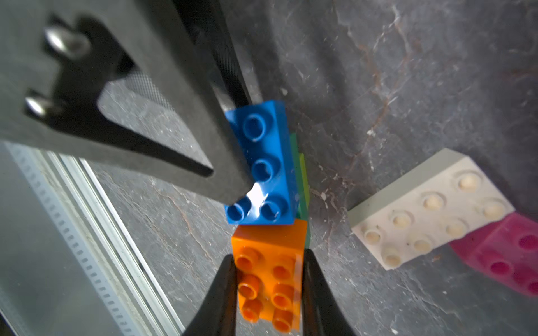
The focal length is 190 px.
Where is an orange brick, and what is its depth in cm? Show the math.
Location: (268, 247)
Edges: (239, 271), (301, 276)
Apparent span = √((301 − 239)² + (276 − 271)²) = 62 px
True span ≈ 2.8 cm
Distance from the camera = focal length × true span / apparent span = 190 × 2.8 / 62 = 8.6 cm
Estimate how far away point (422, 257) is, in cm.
11.8
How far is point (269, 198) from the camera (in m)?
0.07
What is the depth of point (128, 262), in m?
0.23
